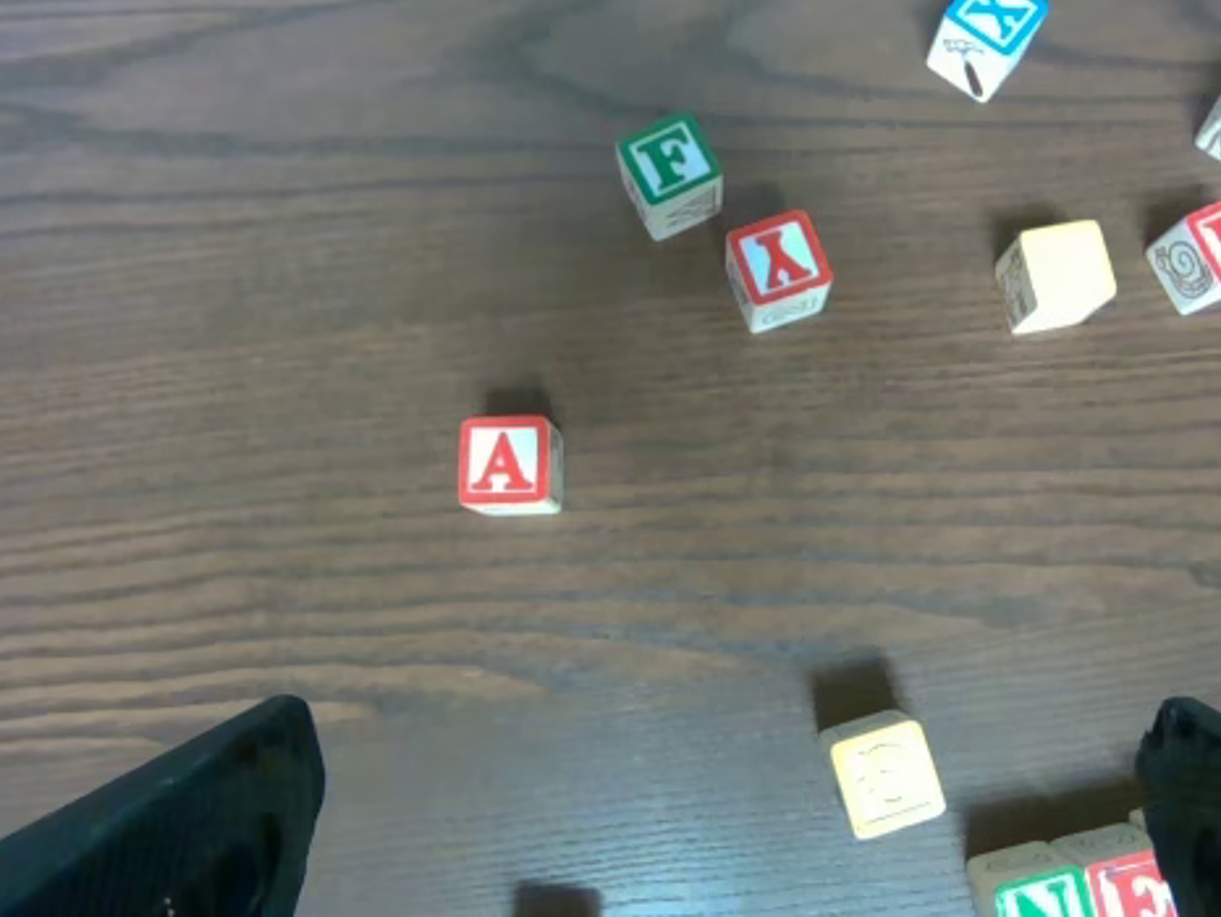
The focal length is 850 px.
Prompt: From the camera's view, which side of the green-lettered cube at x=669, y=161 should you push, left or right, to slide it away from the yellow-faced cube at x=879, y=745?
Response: right

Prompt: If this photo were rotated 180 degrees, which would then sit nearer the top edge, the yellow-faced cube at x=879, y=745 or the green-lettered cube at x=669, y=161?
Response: the yellow-faced cube

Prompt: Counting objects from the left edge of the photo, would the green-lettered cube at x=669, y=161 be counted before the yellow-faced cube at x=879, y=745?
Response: yes

